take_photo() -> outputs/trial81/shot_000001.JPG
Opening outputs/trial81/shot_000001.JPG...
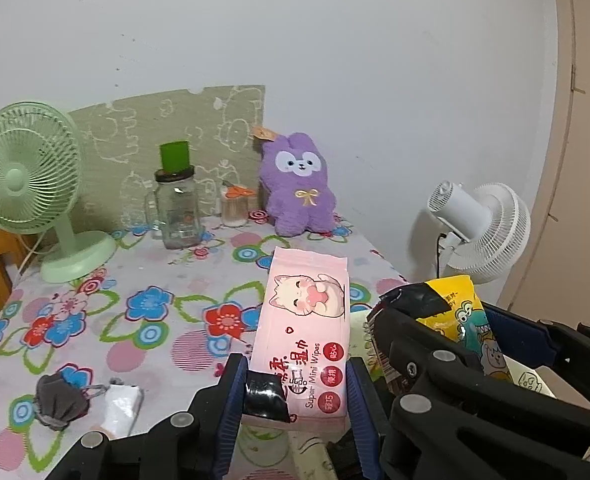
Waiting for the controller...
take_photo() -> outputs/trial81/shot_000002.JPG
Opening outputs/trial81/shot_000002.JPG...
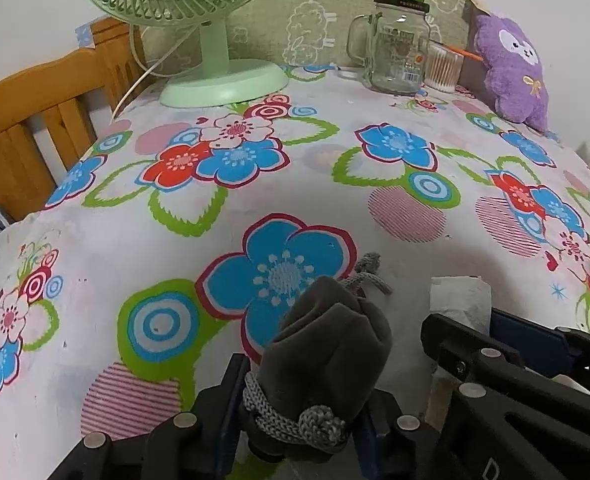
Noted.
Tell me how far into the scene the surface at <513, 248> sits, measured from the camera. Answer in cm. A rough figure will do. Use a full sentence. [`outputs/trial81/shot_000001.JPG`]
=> Along the camera's viewing axis, the surface at <513, 248> is 59cm out.
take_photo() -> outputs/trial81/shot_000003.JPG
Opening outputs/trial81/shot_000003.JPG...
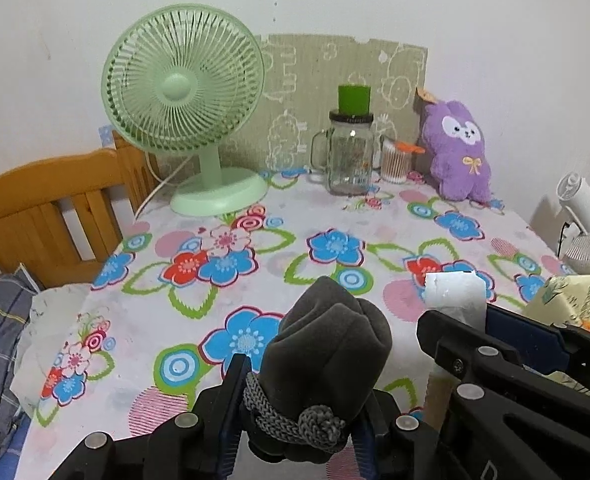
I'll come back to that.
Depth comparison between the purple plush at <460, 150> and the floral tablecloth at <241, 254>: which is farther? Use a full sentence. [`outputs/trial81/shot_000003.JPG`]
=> From the camera's viewpoint, the farther of the purple plush at <460, 150> and the floral tablecloth at <241, 254> is the purple plush.
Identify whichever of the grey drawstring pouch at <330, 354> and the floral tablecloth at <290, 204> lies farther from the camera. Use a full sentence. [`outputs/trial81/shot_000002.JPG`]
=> Seen from the camera, of the grey drawstring pouch at <330, 354> and the floral tablecloth at <290, 204> the further one is the floral tablecloth.
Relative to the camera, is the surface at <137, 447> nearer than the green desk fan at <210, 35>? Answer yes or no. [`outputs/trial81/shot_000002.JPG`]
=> yes
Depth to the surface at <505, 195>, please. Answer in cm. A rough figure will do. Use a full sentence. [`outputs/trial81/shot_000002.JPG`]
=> The camera is separated from the surface at <505, 195> by 22cm.
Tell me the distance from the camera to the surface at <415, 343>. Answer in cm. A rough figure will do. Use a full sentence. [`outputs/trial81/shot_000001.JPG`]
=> The range from the camera to the surface at <415, 343> is 9cm.
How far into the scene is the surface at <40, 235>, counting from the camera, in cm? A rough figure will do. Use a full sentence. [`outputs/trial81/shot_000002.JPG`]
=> The distance between the lens and the surface at <40, 235> is 18cm.
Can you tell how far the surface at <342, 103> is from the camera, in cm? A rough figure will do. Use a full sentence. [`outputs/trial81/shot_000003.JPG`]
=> The range from the camera to the surface at <342, 103> is 45cm.
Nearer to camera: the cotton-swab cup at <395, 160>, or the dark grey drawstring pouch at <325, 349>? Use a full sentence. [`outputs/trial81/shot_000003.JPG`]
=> Between the cotton-swab cup at <395, 160> and the dark grey drawstring pouch at <325, 349>, the one closer to the camera is the dark grey drawstring pouch.
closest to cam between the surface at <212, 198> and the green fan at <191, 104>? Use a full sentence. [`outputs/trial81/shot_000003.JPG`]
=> Of the surface at <212, 198> and the green fan at <191, 104>, the lower depth value goes to the green fan at <191, 104>.
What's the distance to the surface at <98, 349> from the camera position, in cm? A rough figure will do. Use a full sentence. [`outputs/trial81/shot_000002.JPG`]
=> The distance from the camera to the surface at <98, 349> is 12cm.
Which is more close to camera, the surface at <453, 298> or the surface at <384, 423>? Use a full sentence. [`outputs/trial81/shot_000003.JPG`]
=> From the camera's viewpoint, the closer of the surface at <453, 298> and the surface at <384, 423> is the surface at <384, 423>.
